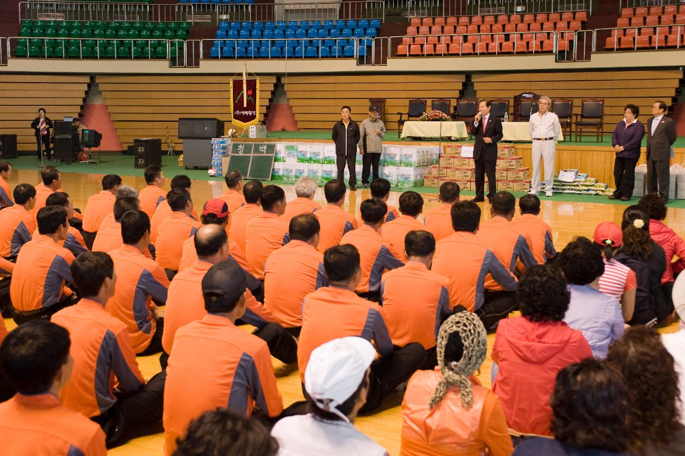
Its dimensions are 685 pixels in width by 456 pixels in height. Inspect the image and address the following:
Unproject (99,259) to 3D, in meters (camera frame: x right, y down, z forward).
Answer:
(-1.22, 0.16, 3.49)

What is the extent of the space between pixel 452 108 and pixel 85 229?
40.0 ft

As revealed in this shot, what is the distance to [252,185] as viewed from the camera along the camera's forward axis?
22.0ft

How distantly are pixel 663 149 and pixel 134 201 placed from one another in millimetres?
8245

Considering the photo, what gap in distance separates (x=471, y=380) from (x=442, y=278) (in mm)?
1420

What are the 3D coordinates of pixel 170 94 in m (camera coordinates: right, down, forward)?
(-5.16, -4.01, 20.94)

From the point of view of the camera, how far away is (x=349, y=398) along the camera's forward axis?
210 centimetres

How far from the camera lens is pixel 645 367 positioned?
7.09 feet

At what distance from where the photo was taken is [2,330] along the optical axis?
3.84 meters

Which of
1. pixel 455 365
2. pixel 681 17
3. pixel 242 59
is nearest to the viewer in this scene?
pixel 455 365

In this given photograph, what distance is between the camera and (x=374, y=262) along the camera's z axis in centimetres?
525

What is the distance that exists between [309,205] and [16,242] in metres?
2.69

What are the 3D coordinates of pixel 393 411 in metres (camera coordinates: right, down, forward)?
(0.30, 1.07, 4.07)

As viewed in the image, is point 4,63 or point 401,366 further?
point 4,63

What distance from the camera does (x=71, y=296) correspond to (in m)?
5.27

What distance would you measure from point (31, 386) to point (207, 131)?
562 inches

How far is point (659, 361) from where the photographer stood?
7.13ft

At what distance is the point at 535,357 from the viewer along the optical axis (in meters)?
3.00

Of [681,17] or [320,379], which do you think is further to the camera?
[681,17]

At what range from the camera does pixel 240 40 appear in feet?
66.8

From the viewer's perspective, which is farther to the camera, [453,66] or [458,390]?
[453,66]

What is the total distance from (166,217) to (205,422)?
5.14m

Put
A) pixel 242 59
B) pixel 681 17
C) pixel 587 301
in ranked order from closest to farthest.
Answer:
pixel 587 301
pixel 681 17
pixel 242 59
